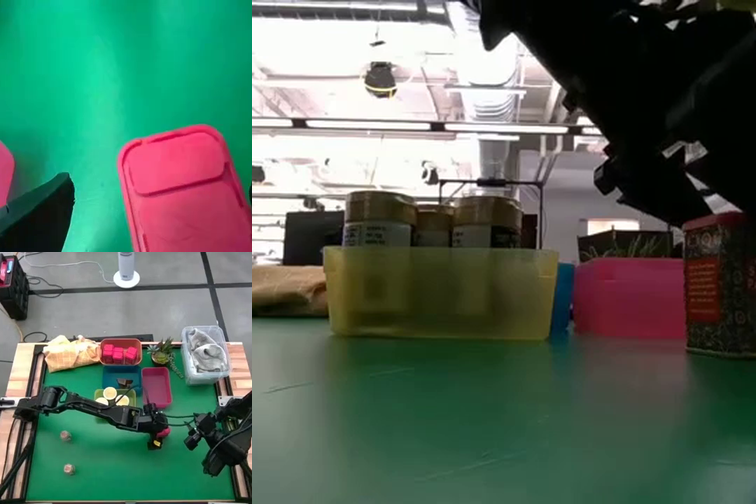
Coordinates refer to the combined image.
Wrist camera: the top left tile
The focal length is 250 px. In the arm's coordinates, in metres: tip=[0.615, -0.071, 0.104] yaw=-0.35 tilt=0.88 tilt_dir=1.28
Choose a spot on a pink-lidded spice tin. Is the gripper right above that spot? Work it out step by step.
Pink-lidded spice tin: at (187, 203)
Spot straight below the gripper: (161, 185)
Offset right in the picture ≈ 0.010 m
Offset up in the picture ≈ -0.008 m
Picture right, in the arm's axes = (cos(yaw), sin(yaw)) = (cos(-0.35), sin(-0.35)) = (0.939, -0.343)
Picture up, in the arm's axes = (-sin(yaw), cos(yaw)) = (0.343, 0.939)
Move = offset right · picture right + offset up · picture up = 0.010 · (0.939, -0.343) + (-0.008) · (0.343, 0.939) = (0.007, -0.011) m
New position = tip + move = (0.615, -0.071) + (0.007, -0.011) = (0.622, -0.082) m
Length of the move = √(0.007² + (-0.011)²) = 0.013 m
Lined up (within 0.02 m)? 0.013 < 0.02, so yes
